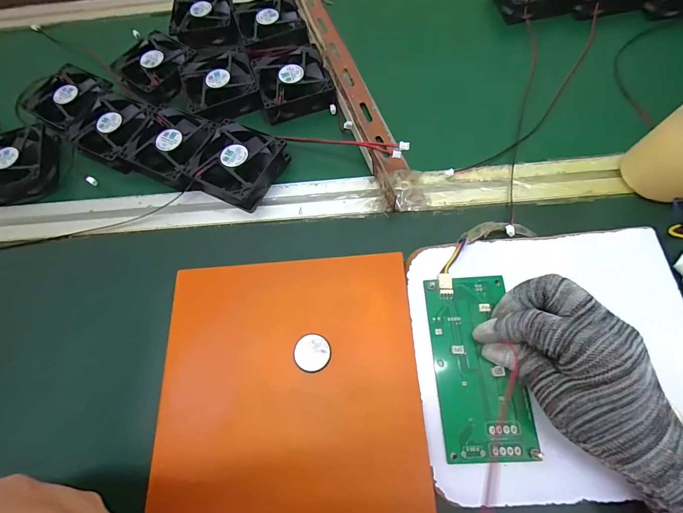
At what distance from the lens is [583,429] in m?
0.21

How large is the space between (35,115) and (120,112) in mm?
110

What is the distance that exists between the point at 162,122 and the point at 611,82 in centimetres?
50.0

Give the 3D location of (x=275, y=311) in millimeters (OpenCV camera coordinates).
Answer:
(-55, 46, 289)

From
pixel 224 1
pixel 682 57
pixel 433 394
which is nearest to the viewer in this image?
pixel 433 394

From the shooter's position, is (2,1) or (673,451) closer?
(673,451)

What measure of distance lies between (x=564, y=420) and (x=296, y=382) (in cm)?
18.0

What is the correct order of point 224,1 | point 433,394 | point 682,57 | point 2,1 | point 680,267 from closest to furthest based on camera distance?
point 433,394, point 680,267, point 682,57, point 224,1, point 2,1

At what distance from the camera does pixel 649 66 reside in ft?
1.24

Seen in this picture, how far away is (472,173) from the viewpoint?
13.83 inches

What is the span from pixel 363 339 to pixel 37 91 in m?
0.50

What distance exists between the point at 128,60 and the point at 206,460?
459 millimetres

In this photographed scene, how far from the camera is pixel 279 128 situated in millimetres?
402

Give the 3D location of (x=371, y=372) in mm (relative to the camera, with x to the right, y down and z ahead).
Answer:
(23, 90, 269)

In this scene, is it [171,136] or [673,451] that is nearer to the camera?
[673,451]

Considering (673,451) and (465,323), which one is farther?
(465,323)

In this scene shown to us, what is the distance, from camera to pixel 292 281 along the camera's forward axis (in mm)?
298

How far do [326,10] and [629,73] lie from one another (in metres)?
0.37

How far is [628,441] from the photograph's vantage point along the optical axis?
195 millimetres

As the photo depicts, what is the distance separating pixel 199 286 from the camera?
301 mm

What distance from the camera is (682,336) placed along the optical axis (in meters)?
0.27

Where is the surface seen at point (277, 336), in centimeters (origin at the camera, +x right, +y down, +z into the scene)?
(-5.1, 6.4, 28.0)

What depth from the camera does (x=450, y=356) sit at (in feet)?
0.89
